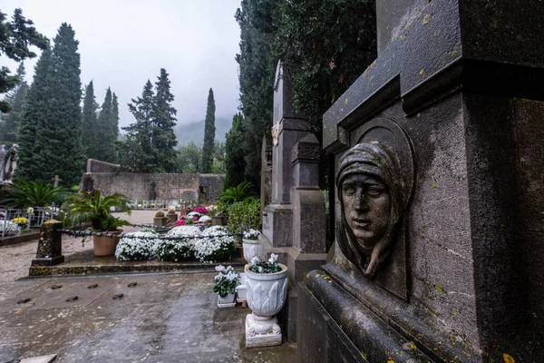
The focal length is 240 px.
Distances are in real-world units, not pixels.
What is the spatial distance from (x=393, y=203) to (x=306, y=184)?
232 cm

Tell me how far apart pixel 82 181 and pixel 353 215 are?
3239 cm

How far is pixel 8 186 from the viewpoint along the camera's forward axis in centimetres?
1046

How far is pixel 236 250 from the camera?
6.48 m

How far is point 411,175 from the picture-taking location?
3.30ft

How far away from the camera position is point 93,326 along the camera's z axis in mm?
2992

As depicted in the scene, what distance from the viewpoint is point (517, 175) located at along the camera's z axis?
0.75m

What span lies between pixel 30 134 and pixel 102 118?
14471 mm

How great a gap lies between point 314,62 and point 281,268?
2.75m

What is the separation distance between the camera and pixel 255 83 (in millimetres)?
8250

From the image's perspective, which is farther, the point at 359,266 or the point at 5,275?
the point at 5,275

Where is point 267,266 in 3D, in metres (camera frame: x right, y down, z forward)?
(-0.05, 1.03, 2.88)

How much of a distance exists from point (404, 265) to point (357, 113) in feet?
2.85

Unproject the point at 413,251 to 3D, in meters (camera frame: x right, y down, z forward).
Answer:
(0.59, 0.29, 0.98)

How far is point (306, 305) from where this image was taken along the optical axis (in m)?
1.65

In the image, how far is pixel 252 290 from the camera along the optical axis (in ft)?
8.95

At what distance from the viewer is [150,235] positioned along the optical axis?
5.96 metres

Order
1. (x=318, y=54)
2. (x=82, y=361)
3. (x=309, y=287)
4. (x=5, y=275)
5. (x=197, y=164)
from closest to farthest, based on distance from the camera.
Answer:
(x=309, y=287) < (x=82, y=361) < (x=318, y=54) < (x=5, y=275) < (x=197, y=164)

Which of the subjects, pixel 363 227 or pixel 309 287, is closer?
pixel 363 227

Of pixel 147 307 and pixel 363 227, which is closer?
pixel 363 227

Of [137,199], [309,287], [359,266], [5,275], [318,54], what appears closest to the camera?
[359,266]

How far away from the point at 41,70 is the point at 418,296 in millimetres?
30572

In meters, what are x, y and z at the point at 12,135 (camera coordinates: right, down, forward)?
(-38.34, -6.76, 34.91)
